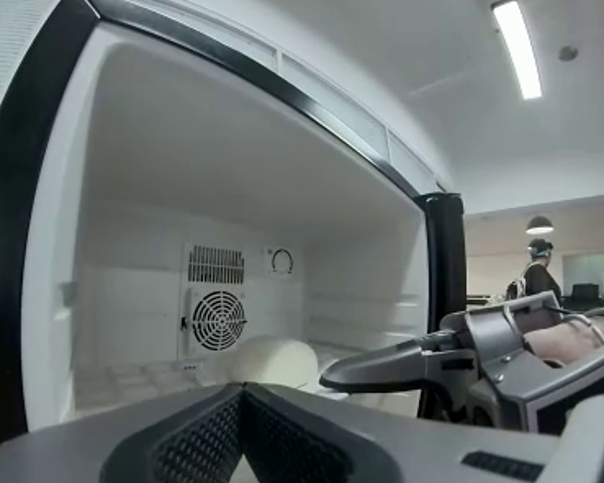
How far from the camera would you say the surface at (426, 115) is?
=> 250.4 cm
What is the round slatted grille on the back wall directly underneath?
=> A rectangular slotted vent
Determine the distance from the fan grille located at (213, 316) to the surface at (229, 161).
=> 20.3 cm
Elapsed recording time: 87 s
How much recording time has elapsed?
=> 87 s
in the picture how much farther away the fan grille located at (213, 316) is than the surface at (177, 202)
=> 4.3 cm
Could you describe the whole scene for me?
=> A white compartment with a dark frame fills much of the view, with vents on its back wall and a pale rounded object inside. Dark gripper jaws are in the foreground, and another grey gripper-like device with a hand in it reaches in from the right. Behind it is a bright room with a ceiling light, a hanging lamp and a person in dark clothing.
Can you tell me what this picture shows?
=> A gripper is reaching into an open, white-lined compartment that looks like a small fridge, where a pale rounded object sits near the back.
